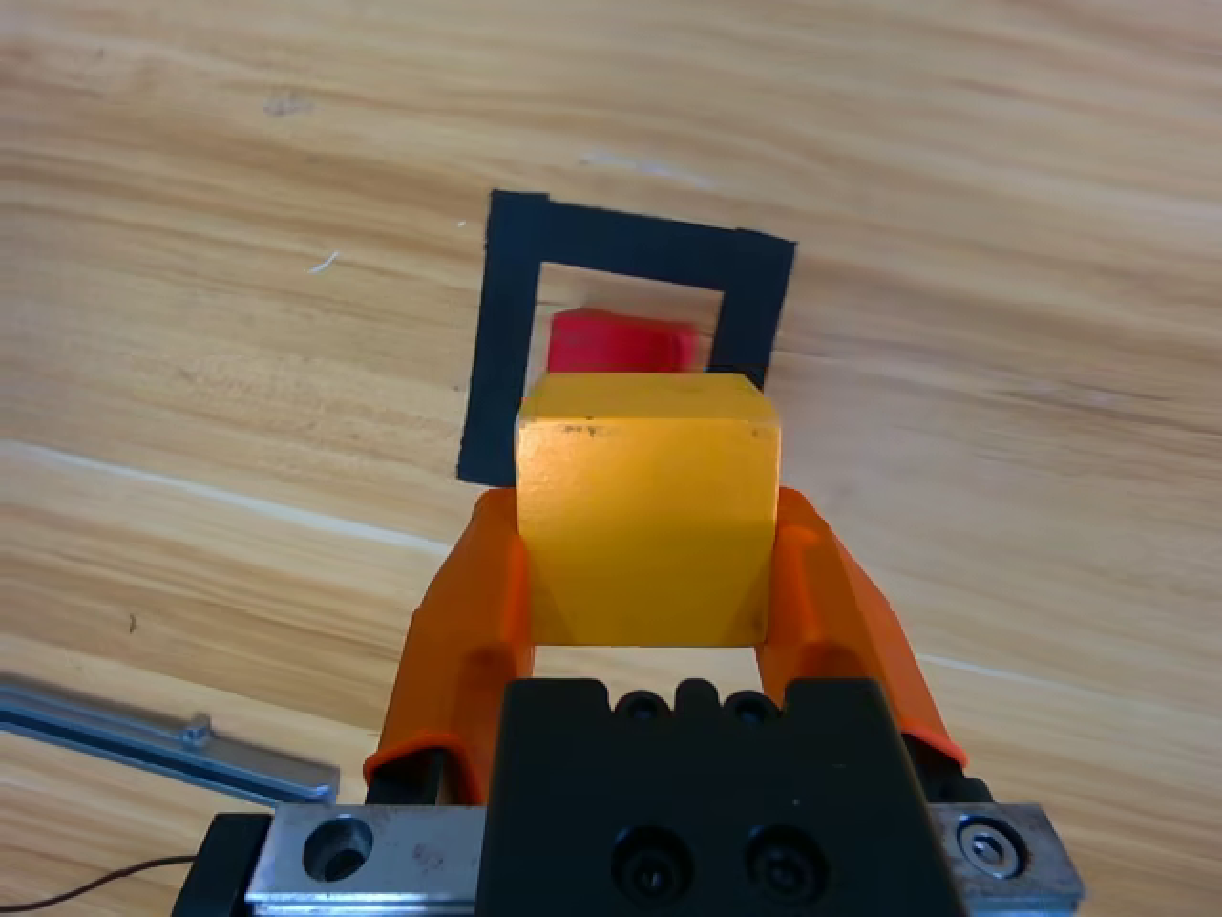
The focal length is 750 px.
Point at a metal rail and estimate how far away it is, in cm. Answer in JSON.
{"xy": [163, 742], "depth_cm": 31.9}
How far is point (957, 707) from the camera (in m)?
0.270
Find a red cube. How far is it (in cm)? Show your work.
Location: (621, 344)
Endpoints: (548, 341), (697, 341)
Size in pixels = 697 − 548 = 149 px
True size ≈ 5.0 cm
Distance from the camera = focal length × true size ÷ size in pixels = 750 × 5.0 ÷ 149 = 25.2 cm
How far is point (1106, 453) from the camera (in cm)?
24.0
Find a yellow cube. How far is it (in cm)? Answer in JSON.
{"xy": [650, 505], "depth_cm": 12.4}
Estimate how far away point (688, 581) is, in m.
0.128
